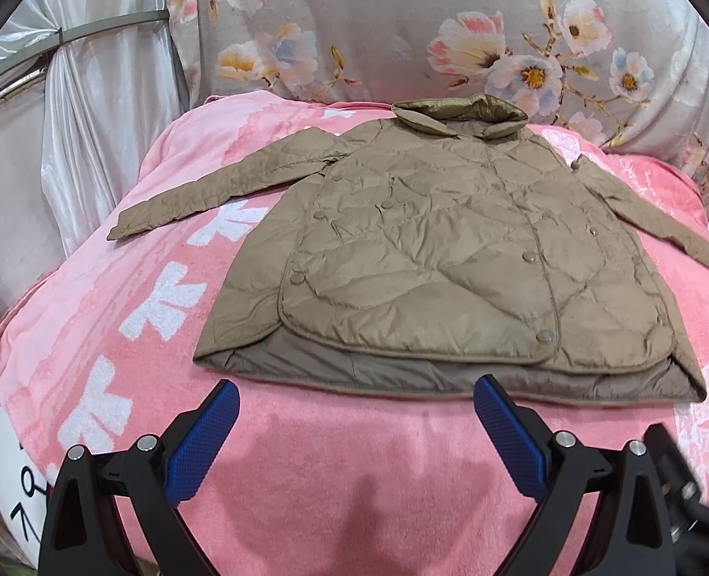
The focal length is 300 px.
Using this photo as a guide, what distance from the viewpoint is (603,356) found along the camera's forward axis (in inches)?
6.25

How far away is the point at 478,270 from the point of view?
0.227 metres

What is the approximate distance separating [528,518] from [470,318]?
0.149 meters

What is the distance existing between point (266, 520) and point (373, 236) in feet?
0.839

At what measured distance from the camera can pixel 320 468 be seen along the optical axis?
16.3 cm

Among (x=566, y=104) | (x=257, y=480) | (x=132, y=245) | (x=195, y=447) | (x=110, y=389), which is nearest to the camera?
(x=195, y=447)

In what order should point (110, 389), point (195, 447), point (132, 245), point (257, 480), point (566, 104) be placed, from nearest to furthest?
point (195, 447)
point (257, 480)
point (110, 389)
point (132, 245)
point (566, 104)

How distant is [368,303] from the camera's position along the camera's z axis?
216 millimetres

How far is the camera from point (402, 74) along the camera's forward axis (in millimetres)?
559

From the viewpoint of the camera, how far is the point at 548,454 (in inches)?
2.29

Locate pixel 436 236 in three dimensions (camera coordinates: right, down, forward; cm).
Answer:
(7.6, -4.8, 26.6)

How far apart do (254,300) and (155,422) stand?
136 mm

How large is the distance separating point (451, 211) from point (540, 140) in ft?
1.242

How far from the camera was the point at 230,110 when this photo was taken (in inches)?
22.75

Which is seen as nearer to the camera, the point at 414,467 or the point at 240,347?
the point at 414,467

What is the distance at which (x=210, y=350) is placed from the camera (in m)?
0.199

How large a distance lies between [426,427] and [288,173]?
376mm

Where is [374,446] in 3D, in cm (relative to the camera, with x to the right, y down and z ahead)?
(1.3, 10.3, 17.2)

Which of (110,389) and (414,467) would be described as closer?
(414,467)

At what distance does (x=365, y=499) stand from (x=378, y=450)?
35 mm

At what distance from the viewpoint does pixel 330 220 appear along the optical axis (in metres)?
0.307

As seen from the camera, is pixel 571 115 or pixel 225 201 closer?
pixel 225 201

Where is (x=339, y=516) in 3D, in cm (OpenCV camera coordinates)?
(-0.9, 13.9, 14.1)
